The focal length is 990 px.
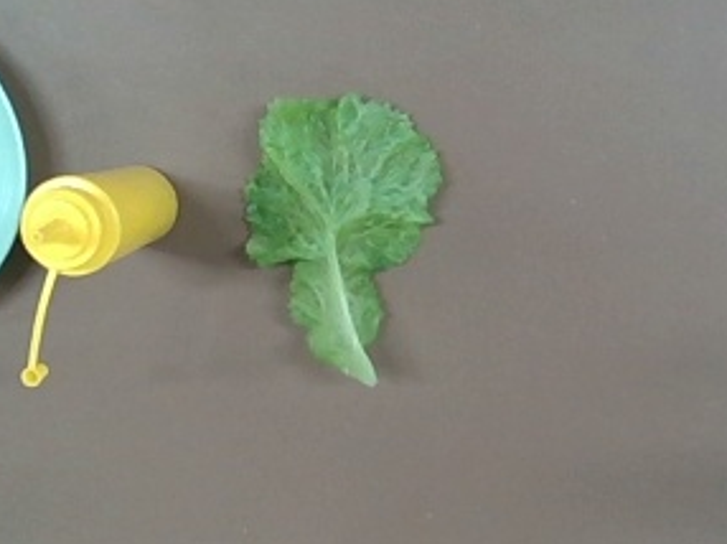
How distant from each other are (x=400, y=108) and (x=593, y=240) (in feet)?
0.468

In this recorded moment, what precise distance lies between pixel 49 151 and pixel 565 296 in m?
0.329

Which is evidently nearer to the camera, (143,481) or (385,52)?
(385,52)

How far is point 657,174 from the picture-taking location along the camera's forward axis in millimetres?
594

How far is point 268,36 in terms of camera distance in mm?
591

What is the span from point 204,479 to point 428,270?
20.0 cm

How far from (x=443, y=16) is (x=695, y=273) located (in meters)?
0.219

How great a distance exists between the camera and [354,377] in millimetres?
581

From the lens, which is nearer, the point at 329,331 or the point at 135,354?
the point at 329,331

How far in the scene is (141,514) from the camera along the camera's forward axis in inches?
25.38

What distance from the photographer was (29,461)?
25.26 inches

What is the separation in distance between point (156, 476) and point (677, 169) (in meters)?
0.382

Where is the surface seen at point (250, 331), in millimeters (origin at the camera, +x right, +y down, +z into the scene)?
(-71, 38, 621)

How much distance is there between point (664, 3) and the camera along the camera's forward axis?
0.578 m

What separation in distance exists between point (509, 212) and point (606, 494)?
0.195 metres

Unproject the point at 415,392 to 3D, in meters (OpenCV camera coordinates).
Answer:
(0.033, 0.077, 0.623)

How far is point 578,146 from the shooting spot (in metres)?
0.594

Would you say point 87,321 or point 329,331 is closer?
point 329,331

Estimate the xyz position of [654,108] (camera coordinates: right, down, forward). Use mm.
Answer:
(174, -98, 588)

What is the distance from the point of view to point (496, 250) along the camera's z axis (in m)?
0.606

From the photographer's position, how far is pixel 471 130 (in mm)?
595
